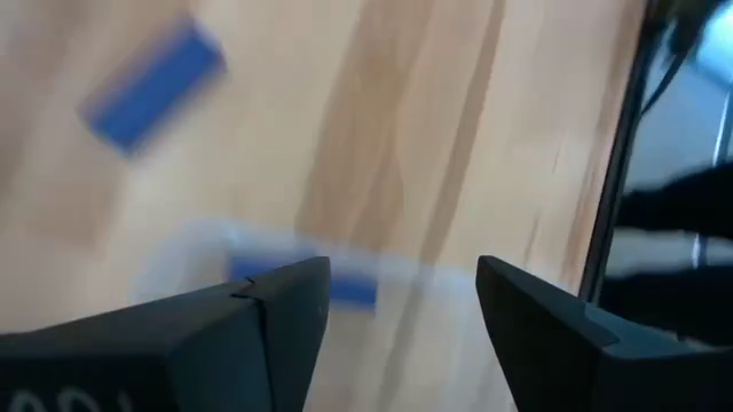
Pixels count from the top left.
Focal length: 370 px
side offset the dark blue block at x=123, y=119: Left 0.14 m
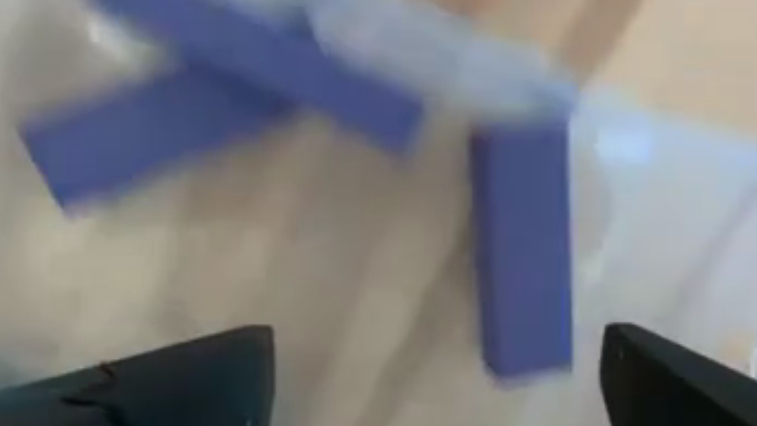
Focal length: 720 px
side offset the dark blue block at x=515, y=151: Right 0.03 m
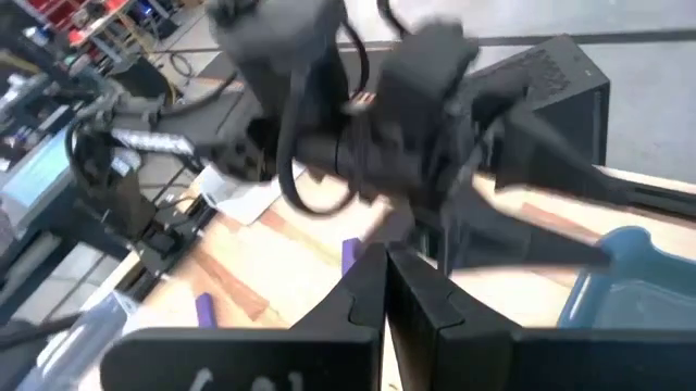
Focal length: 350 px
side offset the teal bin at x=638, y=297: Right 0.25 m
